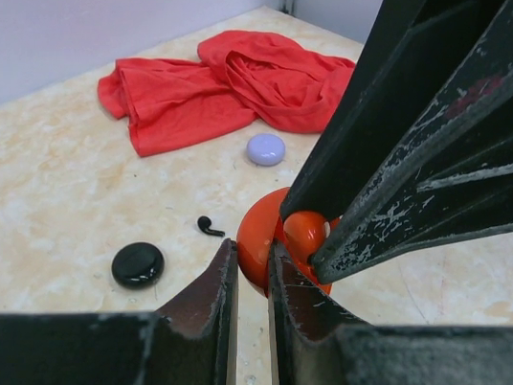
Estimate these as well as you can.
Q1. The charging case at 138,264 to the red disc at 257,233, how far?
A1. 23.8 cm

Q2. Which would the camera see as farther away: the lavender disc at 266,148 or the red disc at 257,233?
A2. The lavender disc

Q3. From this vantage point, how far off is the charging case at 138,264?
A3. 34.7 cm

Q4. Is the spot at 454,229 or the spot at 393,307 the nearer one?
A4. The spot at 454,229

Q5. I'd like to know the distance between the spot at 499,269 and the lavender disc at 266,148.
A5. 28.5 cm

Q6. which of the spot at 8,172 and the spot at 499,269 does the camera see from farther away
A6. The spot at 8,172

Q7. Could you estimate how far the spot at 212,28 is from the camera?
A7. 75.7 cm

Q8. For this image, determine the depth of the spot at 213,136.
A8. 51.0 cm

